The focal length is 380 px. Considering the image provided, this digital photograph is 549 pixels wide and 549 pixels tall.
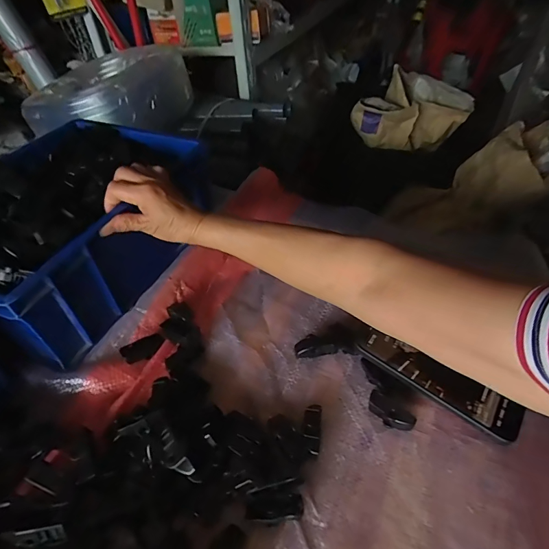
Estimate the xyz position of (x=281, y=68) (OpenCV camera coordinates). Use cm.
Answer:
(2.1, -60.8, 112.9)

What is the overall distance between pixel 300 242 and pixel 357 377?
0.15 m

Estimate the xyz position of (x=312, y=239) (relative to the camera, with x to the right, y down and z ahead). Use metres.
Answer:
(0.038, -0.035, 0.380)

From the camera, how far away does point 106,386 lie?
408 mm

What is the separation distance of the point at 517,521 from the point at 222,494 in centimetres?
24.0

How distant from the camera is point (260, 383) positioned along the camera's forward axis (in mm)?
399

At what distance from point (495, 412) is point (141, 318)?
0.39 metres

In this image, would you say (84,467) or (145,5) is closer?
(84,467)

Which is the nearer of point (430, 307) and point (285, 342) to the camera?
point (430, 307)

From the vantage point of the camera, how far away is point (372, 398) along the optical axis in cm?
37.0

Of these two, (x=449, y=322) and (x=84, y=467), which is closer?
(x=449, y=322)

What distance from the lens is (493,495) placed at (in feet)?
1.04

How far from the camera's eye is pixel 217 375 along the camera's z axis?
40.1 centimetres

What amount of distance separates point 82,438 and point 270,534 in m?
0.19

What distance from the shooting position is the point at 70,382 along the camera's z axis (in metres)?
0.41

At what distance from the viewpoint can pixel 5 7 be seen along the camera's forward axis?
1392mm

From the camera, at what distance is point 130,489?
321 mm

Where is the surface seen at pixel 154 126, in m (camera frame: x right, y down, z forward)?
(-0.249, -0.307, 0.793)

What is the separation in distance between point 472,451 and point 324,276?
0.20 m

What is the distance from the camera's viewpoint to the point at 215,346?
0.43 m

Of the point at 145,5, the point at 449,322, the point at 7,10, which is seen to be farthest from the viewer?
the point at 7,10

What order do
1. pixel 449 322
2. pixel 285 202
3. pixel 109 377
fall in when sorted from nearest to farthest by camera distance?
pixel 449 322 < pixel 109 377 < pixel 285 202

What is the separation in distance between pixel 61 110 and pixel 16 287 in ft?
1.94
